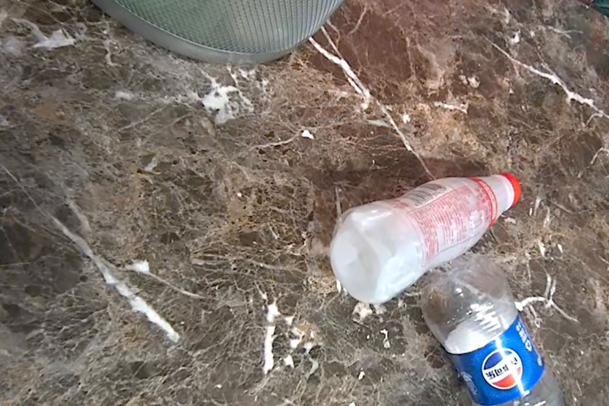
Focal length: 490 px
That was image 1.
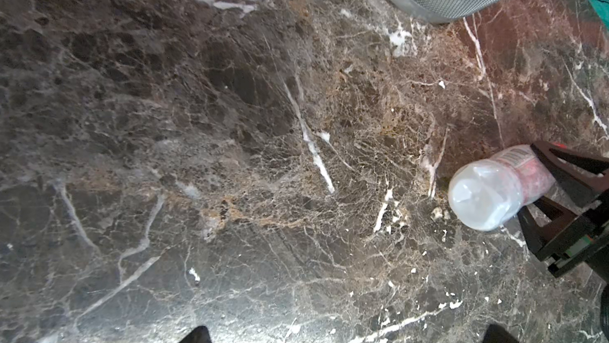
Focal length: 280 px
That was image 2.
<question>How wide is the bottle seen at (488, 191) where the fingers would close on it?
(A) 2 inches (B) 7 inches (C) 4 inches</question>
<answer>(A) 2 inches</answer>
